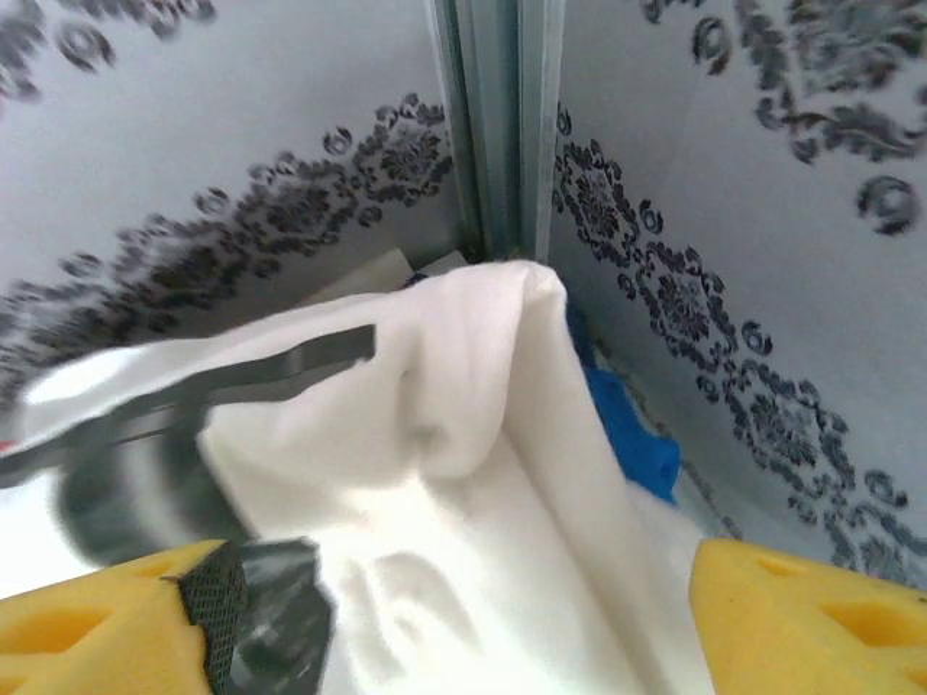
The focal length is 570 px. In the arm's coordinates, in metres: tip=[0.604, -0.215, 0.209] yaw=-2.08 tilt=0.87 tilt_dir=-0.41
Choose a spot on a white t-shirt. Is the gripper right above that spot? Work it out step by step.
White t-shirt: at (478, 493)
Spot straight below the gripper: (481, 575)
Offset right in the image: about 0.001 m
Offset up in the image: about 0.015 m
Image right, in the arm's axes = (cos(yaw), sin(yaw)) = (cos(-2.08), sin(-2.08)) = (-0.487, -0.873)
Image up, in the arm's axes = (-sin(yaw), cos(yaw)) = (0.873, -0.487)
Move = offset right * image right + offset up * image up = 0.001 * (-0.487, -0.873) + 0.015 * (0.873, -0.487) = (0.013, -0.008) m
New position = tip + move = (0.604, -0.215) + (0.013, -0.008) = (0.617, -0.223) m
Distance to move = sqrt(0.013^2 + (-0.008)^2) = 0.015 m
Lined up (within 0.02 m)? 0.015 < 0.02, so yes
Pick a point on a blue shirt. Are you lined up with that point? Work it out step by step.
Blue shirt: at (638, 435)
Spot straight below the gripper: (481, 575)
Offset right in the image: about 0.055 m
Offset up in the image: about 0.057 m
Image right, in the arm's axes = (cos(yaw), sin(yaw)) = (cos(-2.08), sin(-2.08)) = (-0.487, -0.873)
Image up, in the arm's axes = (-sin(yaw), cos(yaw)) = (0.873, -0.487)
Move = offset right * image right + offset up * image up = 0.055 * (-0.487, -0.873) + 0.057 * (0.873, -0.487) = (0.023, -0.076) m
New position = tip + move = (0.604, -0.215) + (0.023, -0.076) = (0.627, -0.291) m
Distance to move = sqrt(0.023^2 + (-0.076)^2) = 0.079 m
Lined up (within 0.02 m)? 0.079 >= 0.02, so no
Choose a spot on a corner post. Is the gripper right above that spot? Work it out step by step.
Corner post: at (500, 131)
Spot straight below the gripper: (481, 575)
Offset right in the image: about 0.006 m
Offset up in the image: about 0.186 m
Image right, in the arm's axes = (cos(yaw), sin(yaw)) = (cos(-2.08), sin(-2.08)) = (-0.487, -0.873)
Image up, in the arm's axes = (-sin(yaw), cos(yaw)) = (0.873, -0.487)
Move = offset right * image right + offset up * image up = 0.006 * (-0.487, -0.873) + 0.186 * (0.873, -0.487) = (0.159, -0.096) m
New position = tip + move = (0.604, -0.215) + (0.159, -0.096) = (0.763, -0.311) m
Distance to move = sqrt(0.159^2 + (-0.096)^2) = 0.186 m
Lined up (within 0.02 m)? 0.186 >= 0.02, so no
